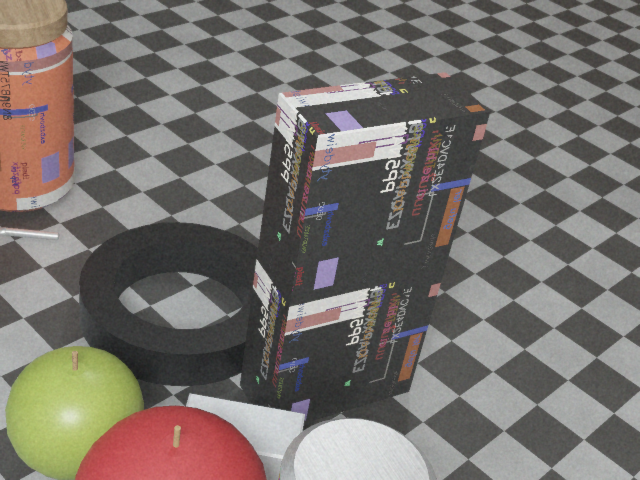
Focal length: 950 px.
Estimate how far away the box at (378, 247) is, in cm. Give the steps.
Actual span ≈ 9.4 cm
Opposite edges: (260, 232), (447, 257)
Span in the image = √((447 - 260)² + (257 - 232)²) = 189 px
Depth = focal length · actual span / span in the image = 950 · 9.4 / 189 = 47.2 cm
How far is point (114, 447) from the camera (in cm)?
38.4
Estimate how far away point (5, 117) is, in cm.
55.9
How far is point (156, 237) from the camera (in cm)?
57.0
